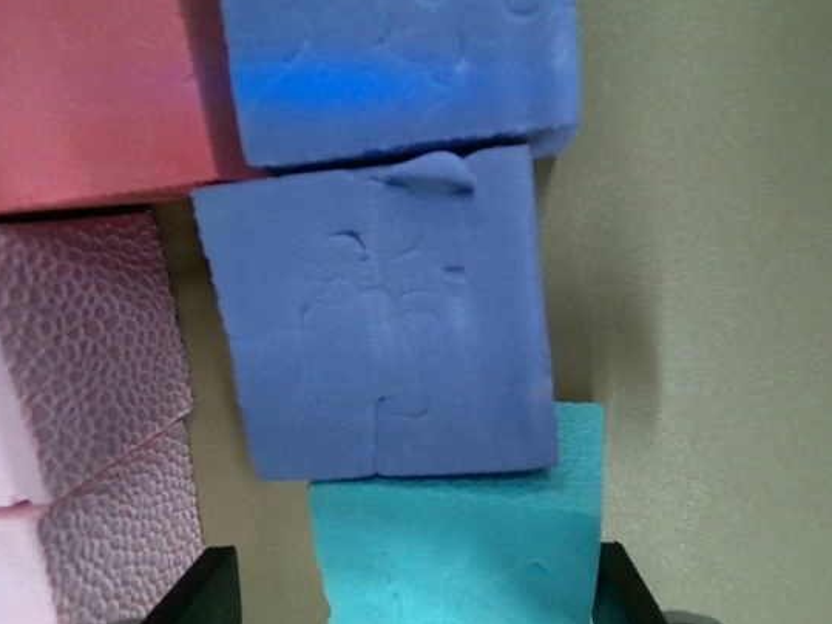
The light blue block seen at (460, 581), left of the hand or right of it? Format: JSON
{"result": "right"}
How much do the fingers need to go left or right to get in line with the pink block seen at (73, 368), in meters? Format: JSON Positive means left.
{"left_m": 0.076}
